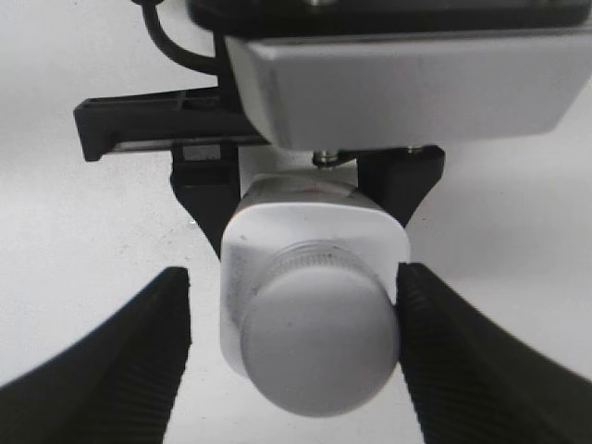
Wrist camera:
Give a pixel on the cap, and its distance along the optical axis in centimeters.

318,346, 11 centimeters

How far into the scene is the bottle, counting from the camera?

About 13 centimeters.

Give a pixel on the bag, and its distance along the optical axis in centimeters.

I can't spot any bag.

